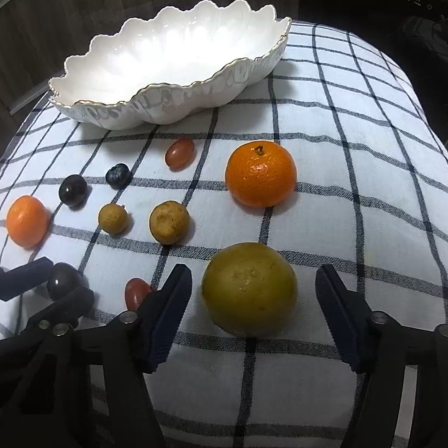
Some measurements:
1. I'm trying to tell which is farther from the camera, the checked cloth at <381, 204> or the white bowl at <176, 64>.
The white bowl.
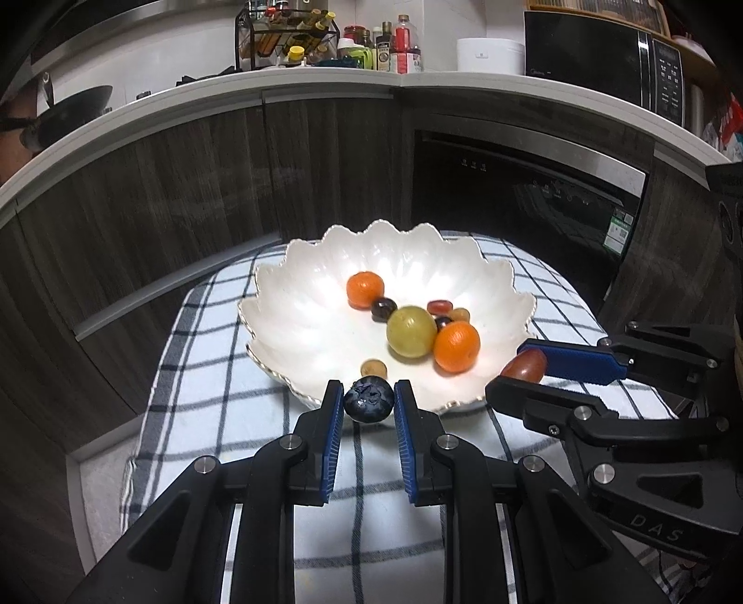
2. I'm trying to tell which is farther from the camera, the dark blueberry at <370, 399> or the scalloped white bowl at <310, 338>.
The scalloped white bowl.
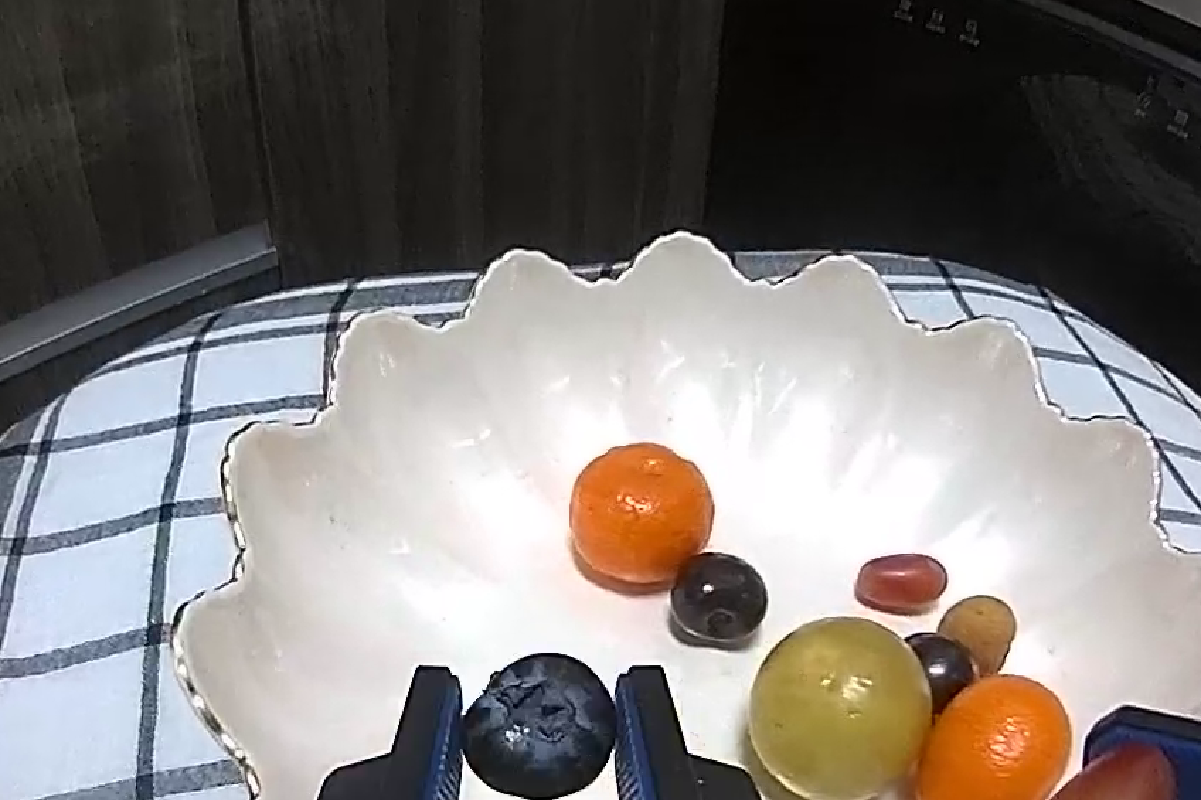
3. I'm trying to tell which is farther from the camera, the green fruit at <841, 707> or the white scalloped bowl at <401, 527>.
The white scalloped bowl.
